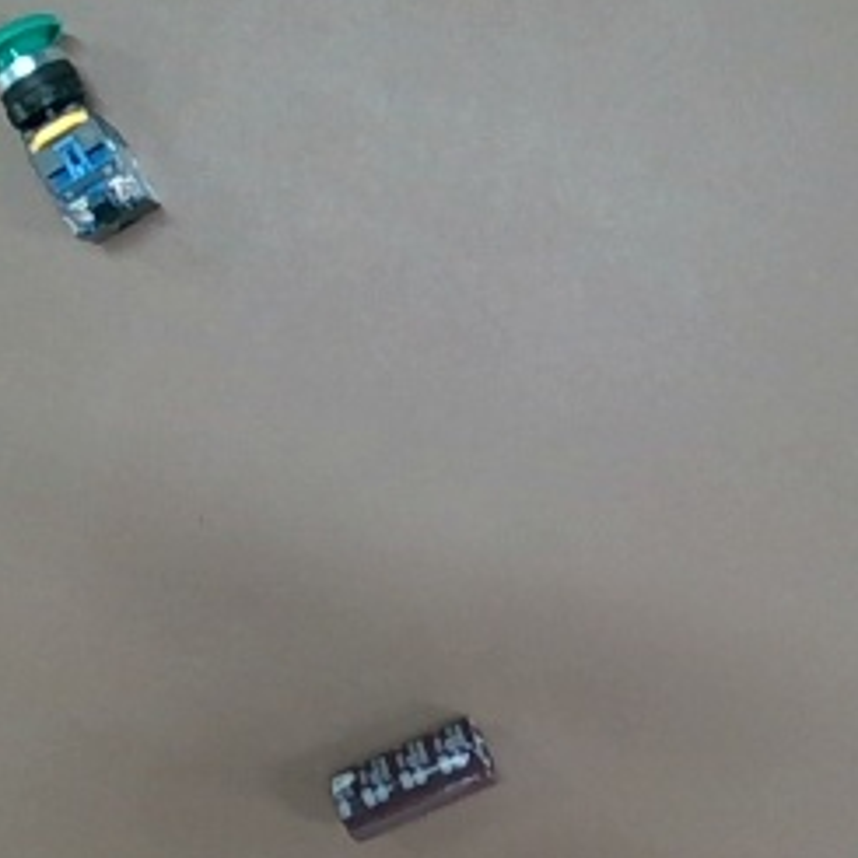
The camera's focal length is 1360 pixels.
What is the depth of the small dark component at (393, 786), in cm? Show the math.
Physical size ≈ 6.5 cm
Edge pixels: (336, 812), (487, 745)
Size in the image = sqrt((487 - 336)^2 + (812 - 745)^2) = 165 px
Depth = focal length * physical size / size in the image = 1360 * 6.5 / 165 = 53.6 cm
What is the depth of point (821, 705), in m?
0.549
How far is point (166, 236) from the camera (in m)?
0.528
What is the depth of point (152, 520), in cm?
54.5
